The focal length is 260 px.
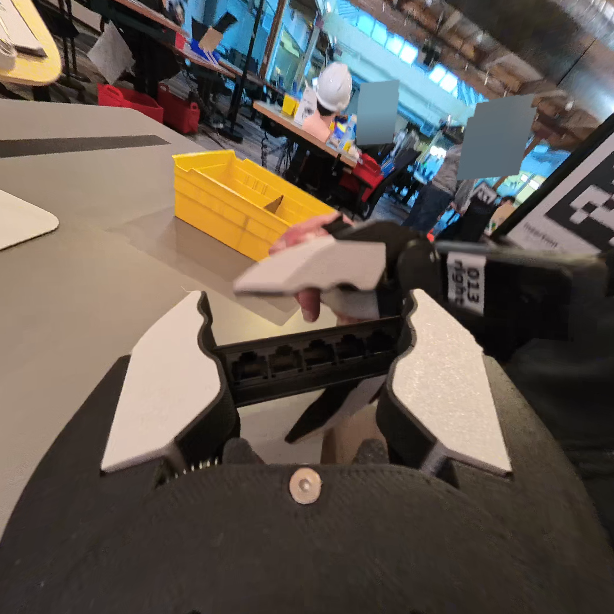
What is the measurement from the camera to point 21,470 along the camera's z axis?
17.7 cm

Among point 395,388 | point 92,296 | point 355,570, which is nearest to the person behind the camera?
point 355,570

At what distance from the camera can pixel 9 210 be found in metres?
0.318

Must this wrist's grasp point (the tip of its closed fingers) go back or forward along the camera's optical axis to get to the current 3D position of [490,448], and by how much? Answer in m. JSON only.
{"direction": "back", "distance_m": 0.084}

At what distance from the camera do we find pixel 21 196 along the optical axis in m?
0.349

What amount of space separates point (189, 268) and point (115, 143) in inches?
17.09

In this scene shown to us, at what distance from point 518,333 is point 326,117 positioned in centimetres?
194.1

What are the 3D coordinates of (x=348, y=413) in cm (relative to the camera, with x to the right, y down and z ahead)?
(2.5, 6.4, 15.5)

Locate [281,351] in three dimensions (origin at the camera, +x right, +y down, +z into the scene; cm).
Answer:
(-1.0, 1.8, 10.4)

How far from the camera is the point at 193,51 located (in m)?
2.978

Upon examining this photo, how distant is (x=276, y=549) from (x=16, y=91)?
339.8cm

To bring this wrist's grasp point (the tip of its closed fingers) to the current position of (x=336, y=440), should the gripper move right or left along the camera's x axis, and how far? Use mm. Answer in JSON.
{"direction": "right", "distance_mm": 38}

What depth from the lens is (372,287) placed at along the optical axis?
154 mm

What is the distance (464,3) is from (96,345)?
4.774 meters

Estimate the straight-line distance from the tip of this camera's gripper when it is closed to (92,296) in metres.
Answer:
0.284

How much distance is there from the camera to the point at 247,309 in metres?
0.387

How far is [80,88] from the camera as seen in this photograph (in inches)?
94.80

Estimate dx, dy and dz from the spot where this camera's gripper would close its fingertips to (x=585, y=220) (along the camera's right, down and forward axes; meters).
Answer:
(0.545, -0.160, 0.362)

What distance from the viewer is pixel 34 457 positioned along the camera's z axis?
184mm

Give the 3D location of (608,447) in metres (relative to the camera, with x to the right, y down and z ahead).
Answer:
(0.218, 0.102, 0.187)

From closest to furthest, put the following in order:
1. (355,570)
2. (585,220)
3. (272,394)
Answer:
1. (355,570)
2. (272,394)
3. (585,220)

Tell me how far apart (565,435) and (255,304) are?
366 millimetres

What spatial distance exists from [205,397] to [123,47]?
4.001 meters

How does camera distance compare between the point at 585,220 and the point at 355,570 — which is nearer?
the point at 355,570

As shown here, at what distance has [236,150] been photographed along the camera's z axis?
3.537m

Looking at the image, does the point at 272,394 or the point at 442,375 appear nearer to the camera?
the point at 442,375
